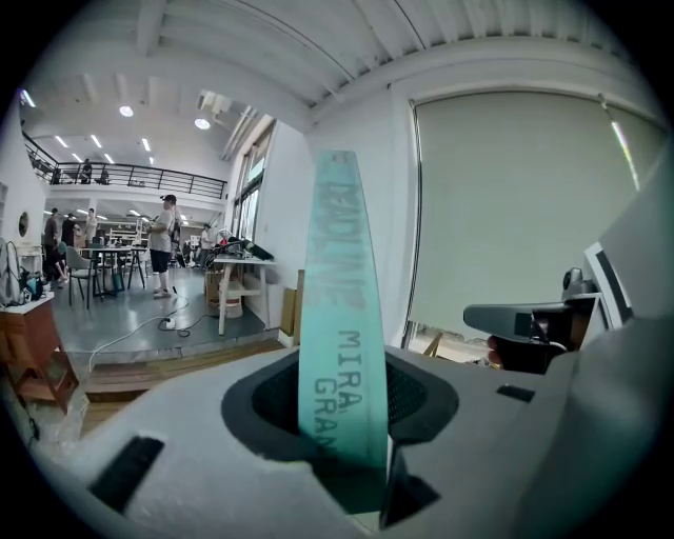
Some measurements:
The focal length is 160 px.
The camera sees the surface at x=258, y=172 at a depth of 3450 millimetres.
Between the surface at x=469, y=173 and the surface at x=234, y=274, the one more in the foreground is the surface at x=469, y=173.
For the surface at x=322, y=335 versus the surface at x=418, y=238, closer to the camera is the surface at x=322, y=335.
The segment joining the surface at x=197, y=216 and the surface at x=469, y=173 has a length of 7603 millimetres.
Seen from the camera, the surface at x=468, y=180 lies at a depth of 775 millimetres.
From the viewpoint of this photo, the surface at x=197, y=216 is 4801 millimetres away.
